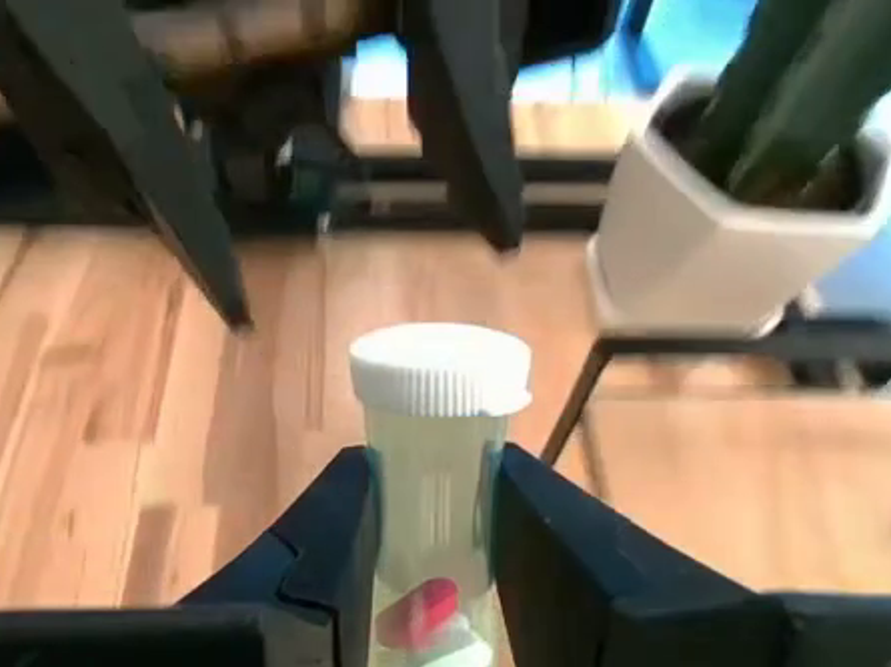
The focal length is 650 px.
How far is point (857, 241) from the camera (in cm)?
31.1
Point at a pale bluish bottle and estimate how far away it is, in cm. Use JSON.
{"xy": [441, 373], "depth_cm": 9.0}
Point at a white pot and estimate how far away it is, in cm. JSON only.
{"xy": [703, 261], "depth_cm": 33.7}
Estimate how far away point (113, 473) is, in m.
0.372
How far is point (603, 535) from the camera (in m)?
0.073
